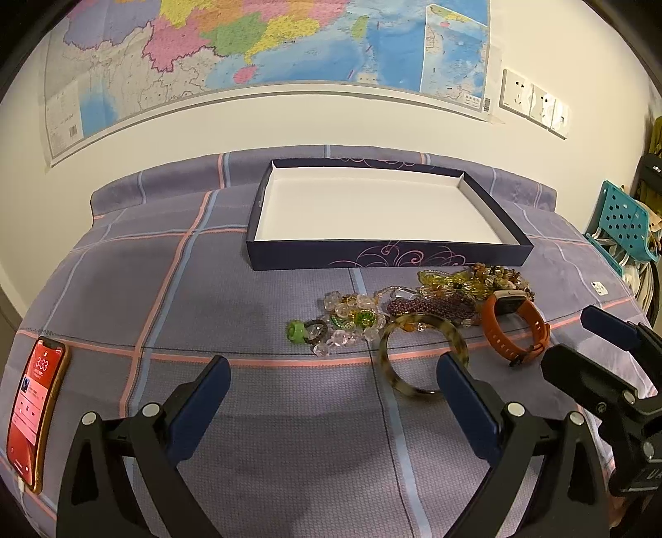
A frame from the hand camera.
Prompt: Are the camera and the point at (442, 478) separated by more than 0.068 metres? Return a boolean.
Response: True

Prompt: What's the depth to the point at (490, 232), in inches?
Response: Around 10.9 inches.

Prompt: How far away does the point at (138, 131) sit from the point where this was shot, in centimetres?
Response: Around 28.8 centimetres.

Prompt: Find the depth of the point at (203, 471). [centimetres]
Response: Around 9.7 centimetres.

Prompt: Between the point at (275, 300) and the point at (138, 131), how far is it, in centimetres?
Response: Around 42.4 centimetres.

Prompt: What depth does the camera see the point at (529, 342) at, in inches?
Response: Around 6.4 inches.

